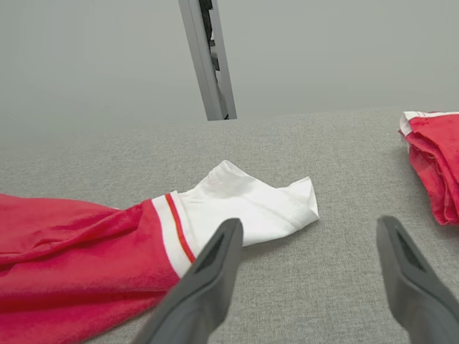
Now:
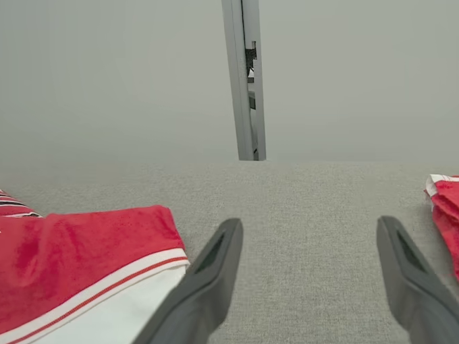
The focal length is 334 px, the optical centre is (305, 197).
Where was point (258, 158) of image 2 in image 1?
[227, 116]
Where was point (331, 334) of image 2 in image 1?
[301, 291]
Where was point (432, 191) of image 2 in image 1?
[406, 130]
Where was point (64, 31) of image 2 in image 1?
out of view
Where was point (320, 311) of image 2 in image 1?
[288, 268]
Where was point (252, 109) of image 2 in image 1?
[217, 70]
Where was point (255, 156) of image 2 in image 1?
[224, 115]
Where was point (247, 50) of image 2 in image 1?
[201, 0]
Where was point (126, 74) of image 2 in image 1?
[73, 40]
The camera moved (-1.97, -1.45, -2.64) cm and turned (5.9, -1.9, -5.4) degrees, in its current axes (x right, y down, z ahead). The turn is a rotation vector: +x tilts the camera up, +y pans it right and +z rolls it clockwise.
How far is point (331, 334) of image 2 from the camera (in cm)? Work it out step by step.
Same point in image 1: (301, 291)
Lens distortion: small
With the camera's turn undone = (301, 291) rotated by (-5.9, 1.9, 5.4) degrees = (301, 329)
Disparity in x = 301 - 331 = -30 px
Pixels from centre = 301 - 305 = -4 px
Depth = (focal length · move right - pixels from centre · move ahead) / disparity = (334 · (-1.97) - (-4) · (-2.64)) / (-30) = (-657.98 - 10.56) / (-30) = -668.54 / (-30) = 22.3 cm
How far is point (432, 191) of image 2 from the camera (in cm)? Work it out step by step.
Same point in image 1: (406, 130)
Lens distortion: small
With the camera's turn undone = (406, 130) rotated by (-5.9, 1.9, 5.4) degrees = (421, 175)
Disparity in y = 175 - 191 = -16 px
Pixels from centre = 175 - 197 = -22 px
Depth = (focal length · move down - pixels from centre · move ahead) / disparity = (334 · (-1.45) - (-22) · (-2.64)) / (-16) = (-484.3 - 58.08) / (-16) = -542.38 / (-16) = 33.9 cm
